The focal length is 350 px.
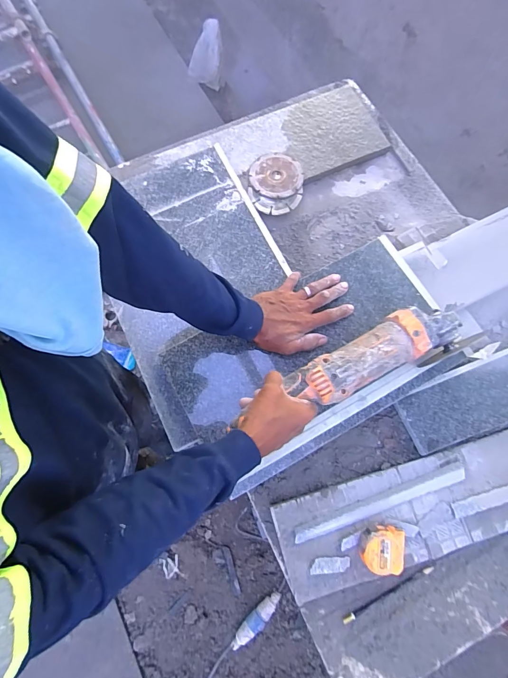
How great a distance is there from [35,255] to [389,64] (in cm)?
146.1

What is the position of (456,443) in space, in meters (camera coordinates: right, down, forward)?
(0.308, 0.159, 0.538)

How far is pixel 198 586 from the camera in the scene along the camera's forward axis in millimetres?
1148

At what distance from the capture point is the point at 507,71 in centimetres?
89.5

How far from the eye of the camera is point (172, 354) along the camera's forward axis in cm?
56.4

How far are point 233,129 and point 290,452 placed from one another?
64.1 cm

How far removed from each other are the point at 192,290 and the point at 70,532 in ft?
0.91

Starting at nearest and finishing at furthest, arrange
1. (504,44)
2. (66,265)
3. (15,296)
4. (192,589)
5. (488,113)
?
(15,296), (66,265), (504,44), (488,113), (192,589)

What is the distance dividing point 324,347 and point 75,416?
0.36m

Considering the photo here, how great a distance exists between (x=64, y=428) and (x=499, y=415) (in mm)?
600

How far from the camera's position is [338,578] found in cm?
49.4

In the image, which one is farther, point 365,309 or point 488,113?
point 488,113

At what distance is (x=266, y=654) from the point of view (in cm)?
108.2

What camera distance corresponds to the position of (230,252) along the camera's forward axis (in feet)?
2.08

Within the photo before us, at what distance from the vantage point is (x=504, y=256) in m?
0.61

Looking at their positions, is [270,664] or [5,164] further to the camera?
[270,664]

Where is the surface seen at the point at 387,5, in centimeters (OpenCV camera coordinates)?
(43.6, -108.9, 115.8)

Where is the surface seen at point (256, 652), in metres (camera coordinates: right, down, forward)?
(0.008, 0.957, 1.082)

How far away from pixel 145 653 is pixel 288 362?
3.698ft

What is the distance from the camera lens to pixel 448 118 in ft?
3.60

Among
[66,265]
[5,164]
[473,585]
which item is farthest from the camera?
[473,585]

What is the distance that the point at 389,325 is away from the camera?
500 millimetres

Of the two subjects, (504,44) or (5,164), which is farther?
(504,44)
